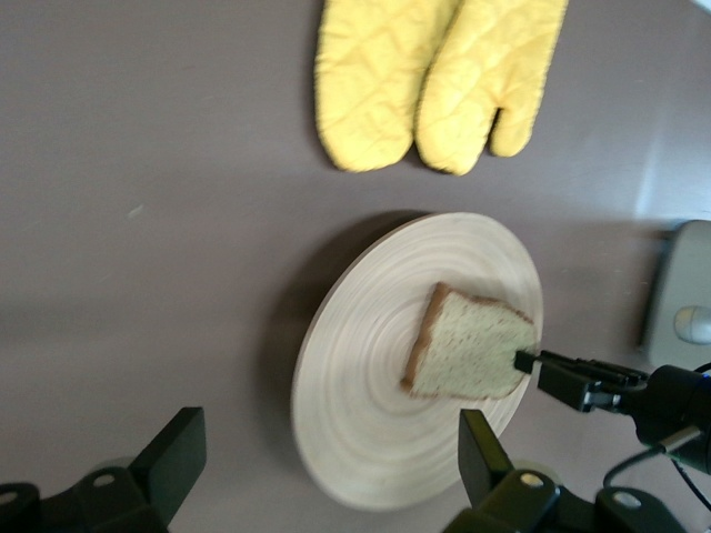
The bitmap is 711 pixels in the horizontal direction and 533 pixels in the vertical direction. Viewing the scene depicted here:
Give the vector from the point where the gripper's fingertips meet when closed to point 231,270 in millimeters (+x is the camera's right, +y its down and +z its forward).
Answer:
(-88, -63, 168)

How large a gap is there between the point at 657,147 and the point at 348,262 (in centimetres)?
52.5

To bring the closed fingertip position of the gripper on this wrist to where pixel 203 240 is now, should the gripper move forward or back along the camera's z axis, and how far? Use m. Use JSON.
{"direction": "forward", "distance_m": 0.151}

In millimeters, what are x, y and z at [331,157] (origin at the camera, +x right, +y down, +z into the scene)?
(-23, -94, 354)

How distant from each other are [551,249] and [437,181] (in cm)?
21.2

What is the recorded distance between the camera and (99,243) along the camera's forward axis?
0.28 metres

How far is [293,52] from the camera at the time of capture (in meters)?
0.32

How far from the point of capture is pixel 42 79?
0.25m

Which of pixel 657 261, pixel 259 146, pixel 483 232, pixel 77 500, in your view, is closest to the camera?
pixel 77 500

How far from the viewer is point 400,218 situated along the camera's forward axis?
40.8cm

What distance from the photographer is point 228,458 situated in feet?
1.20

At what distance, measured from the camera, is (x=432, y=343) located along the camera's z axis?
42.3 centimetres

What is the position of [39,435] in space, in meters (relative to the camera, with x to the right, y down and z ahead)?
(-0.215, 0.110, 0.287)

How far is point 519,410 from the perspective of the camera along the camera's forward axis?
0.58 metres

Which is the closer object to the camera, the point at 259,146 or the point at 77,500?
the point at 77,500

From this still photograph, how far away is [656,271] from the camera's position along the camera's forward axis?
27.70 inches

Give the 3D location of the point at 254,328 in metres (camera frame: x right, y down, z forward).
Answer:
(-0.085, 0.047, 0.353)

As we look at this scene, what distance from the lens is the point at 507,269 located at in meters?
0.45

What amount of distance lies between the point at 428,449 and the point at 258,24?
42.6 centimetres

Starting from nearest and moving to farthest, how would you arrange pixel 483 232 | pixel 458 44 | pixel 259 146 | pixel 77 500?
pixel 77 500, pixel 259 146, pixel 458 44, pixel 483 232

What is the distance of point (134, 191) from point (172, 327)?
0.10m

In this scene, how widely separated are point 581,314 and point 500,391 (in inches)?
8.74

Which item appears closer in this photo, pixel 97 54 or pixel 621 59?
pixel 97 54

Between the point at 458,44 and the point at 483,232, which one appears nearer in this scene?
the point at 458,44

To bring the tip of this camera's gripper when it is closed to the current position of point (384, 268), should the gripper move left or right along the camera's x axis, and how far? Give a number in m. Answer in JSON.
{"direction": "right", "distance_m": 0.033}

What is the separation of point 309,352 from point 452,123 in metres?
0.23

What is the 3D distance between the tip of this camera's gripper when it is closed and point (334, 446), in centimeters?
23.8
